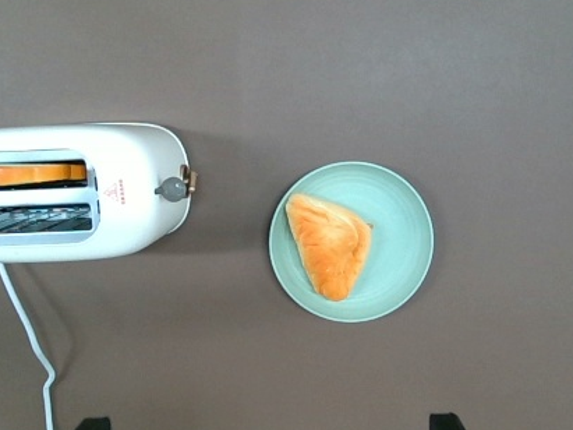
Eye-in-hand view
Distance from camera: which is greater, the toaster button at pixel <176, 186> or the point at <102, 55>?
the point at <102, 55>

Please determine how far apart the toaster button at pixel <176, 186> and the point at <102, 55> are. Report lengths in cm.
23.1 cm

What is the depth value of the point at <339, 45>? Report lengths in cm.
63.4 cm

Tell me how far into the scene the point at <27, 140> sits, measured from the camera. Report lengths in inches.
20.0 in

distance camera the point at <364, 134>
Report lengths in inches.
25.5 in

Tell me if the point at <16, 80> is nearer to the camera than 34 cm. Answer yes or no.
no

